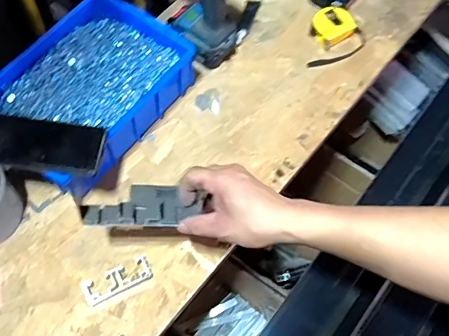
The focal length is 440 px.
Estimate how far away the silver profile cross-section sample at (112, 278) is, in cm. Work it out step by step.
Opposite edges: (83, 296), (150, 266)
Actual size ≈ 10.0 cm
Size in pixels = √((150 - 83)² + (296 - 266)²) = 73 px
Depth = focal length · actual size / size in pixels = 440 · 10.0 / 73 = 60.3 cm
